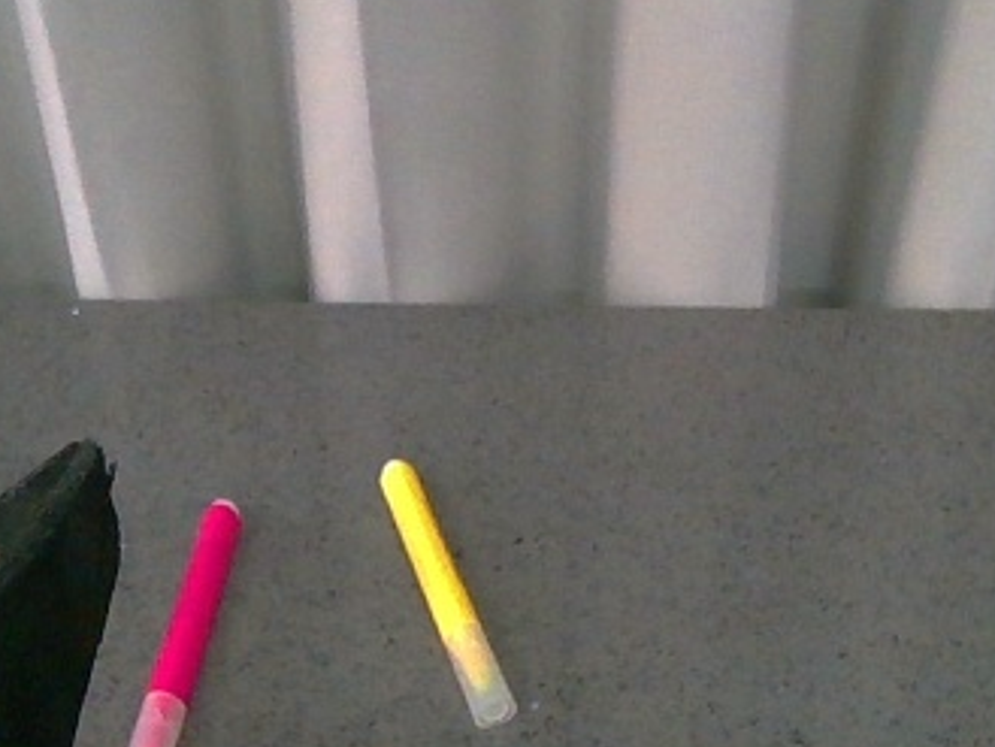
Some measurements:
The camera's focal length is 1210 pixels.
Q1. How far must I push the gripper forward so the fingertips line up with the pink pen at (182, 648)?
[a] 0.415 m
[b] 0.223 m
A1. b

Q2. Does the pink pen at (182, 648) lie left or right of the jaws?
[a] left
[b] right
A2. a

